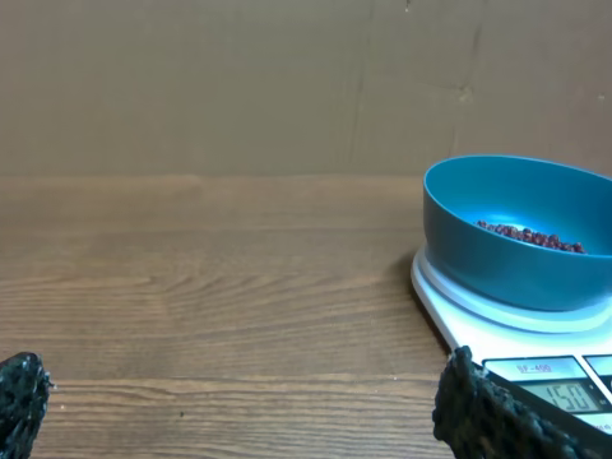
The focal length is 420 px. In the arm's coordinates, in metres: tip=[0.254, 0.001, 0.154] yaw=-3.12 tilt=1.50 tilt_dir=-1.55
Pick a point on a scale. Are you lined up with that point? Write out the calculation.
Scale: at (574, 356)
Going straight down, the gripper lands: below the image
Gap right in the image ≈ 0.230 m
Gap up in the image ≈ 0.139 m
Image right, in the arm's axes = (cos(yaw), sin(yaw)) = (cos(-3.12), sin(-3.12)) = (-1.000, -0.022)
Image up, in the arm's axes = (-sin(yaw), cos(yaw)) = (0.022, -1.000)
Move = gap right * image right + gap up * image up = 0.230 * (-1.000, -0.022) + 0.139 * (0.022, -1.000) = (-0.227, -0.144) m
Goal = tip + move = (0.254, 0.001) + (-0.227, -0.144) = (0.027, -0.143) m
Distance to move = sqrt((-0.227)^2 + (-0.144)^2) = 0.269 m
Lined up (within 0.02 m)? 0.269 >= 0.02, so no
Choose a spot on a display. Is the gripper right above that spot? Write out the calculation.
Display: at (566, 394)
Going straight down, the gripper lands: below the image
Gap right in the image ≈ 0.206 m
Gap up in the image ≈ 0.111 m
Image right, in the arm's axes = (cos(yaw), sin(yaw)) = (cos(-3.12), sin(-3.12)) = (-1.000, -0.022)
Image up, in the arm's axes = (-sin(yaw), cos(yaw)) = (0.022, -1.000)
Move = gap right * image right + gap up * image up = 0.206 * (-1.000, -0.022) + 0.111 * (0.022, -1.000) = (-0.204, -0.116) m
Goal = tip + move = (0.254, 0.001) + (-0.204, -0.116) = (0.050, -0.115) m
Distance to move = sqrt((-0.204)^2 + (-0.116)^2) = 0.235 m
Lined up (within 0.02 m)? 0.235 >= 0.02, so no
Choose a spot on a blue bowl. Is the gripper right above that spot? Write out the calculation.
Blue bowl: at (551, 198)
Going straight down, the gripper lands: below the image
Gap right in the image ≈ 0.278 m
Gap up in the image ≈ 0.277 m
Image right, in the arm's axes = (cos(yaw), sin(yaw)) = (cos(-3.12), sin(-3.12)) = (-1.000, -0.022)
Image up, in the arm's axes = (-sin(yaw), cos(yaw)) = (0.022, -1.000)
Move = gap right * image right + gap up * image up = 0.278 * (-1.000, -0.022) + 0.277 * (0.022, -1.000) = (-0.272, -0.283) m
Goal = tip + move = (0.254, 0.001) + (-0.272, -0.283) = (-0.018, -0.282) m
Distance to move = sqrt((-0.272)^2 + (-0.283)^2) = 0.393 m
Lined up (within 0.02 m)? 0.393 >= 0.02, so no
